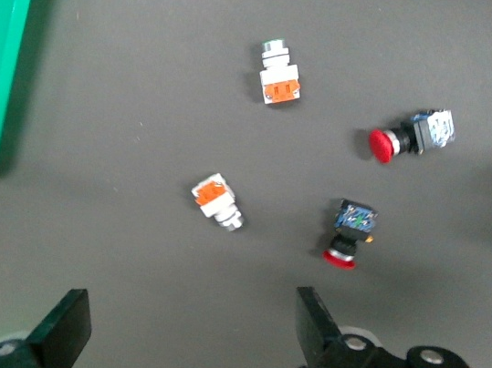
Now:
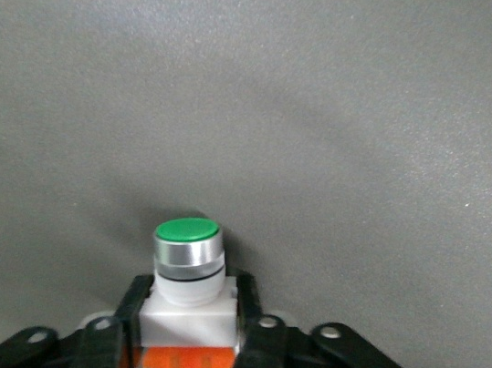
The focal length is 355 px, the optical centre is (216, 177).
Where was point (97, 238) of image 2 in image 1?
[238, 61]
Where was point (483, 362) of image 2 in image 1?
[404, 76]
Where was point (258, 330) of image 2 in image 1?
on the gripper
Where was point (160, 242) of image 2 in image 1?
[269, 44]
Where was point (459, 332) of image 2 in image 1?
[392, 65]
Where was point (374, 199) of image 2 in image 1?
[345, 16]
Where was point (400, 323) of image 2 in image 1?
[367, 68]
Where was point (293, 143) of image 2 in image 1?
[309, 1]
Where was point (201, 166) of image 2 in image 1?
[275, 19]
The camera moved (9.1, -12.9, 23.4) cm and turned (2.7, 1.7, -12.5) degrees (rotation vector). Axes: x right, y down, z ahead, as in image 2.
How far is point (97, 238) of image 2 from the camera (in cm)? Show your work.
In image 1: (238, 61)
Lens distortion: small
With the camera's turn undone = (238, 61) rotated by (-2.7, -1.7, 12.5) degrees = (250, 86)
Shift in x = 250 − 97 = 153 px
Pixels from centre = 250 − 216 = 34 px
Depth = (focal length × move right − pixels from centre × move ahead) ÷ shift = (355 × 9.1 − 34 × 23.4) ÷ 153 = (3230.5 − 795.6) ÷ 153 = 2434.9 ÷ 153 = 15.9 cm
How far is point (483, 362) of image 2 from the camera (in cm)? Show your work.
In image 1: (404, 76)
Lens distortion: small
With the camera's turn undone = (404, 76) rotated by (-2.7, -1.7, 12.5) degrees = (404, 136)
Shift in y = 136 − 362 = -226 px
Pixels from centre = 136 − 177 = -41 px
Depth = (focal length × move down − pixels from centre × move ahead) ÷ shift = (355 × (-12.9) − (-41) × 23.4) ÷ (-226) = (-4579.5 − (-959.4)) ÷ (-226) = -3620.1 ÷ (-226) = 16.0 cm
